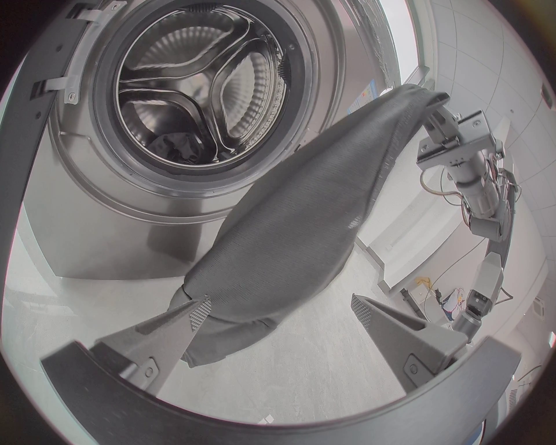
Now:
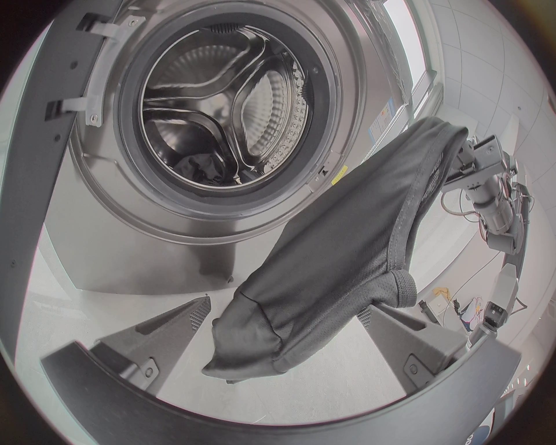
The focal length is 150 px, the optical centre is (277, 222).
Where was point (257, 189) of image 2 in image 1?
[232, 167]
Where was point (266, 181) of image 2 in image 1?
[241, 160]
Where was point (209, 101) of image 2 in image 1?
[189, 81]
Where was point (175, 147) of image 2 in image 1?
[153, 129]
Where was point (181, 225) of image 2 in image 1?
[155, 204]
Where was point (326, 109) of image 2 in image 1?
[302, 85]
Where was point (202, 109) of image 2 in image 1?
[181, 89]
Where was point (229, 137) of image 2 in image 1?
[208, 118]
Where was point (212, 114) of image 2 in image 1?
[191, 94]
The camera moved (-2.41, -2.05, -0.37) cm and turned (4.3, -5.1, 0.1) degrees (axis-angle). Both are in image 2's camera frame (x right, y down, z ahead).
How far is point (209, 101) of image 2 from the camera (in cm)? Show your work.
In image 1: (189, 81)
Lens distortion: too large to triangulate
Depth by eye ≈ 31.8 cm
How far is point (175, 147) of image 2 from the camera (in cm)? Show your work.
In image 1: (153, 129)
Lens distortion: too large to triangulate
Depth by eye ≈ 36.6 cm
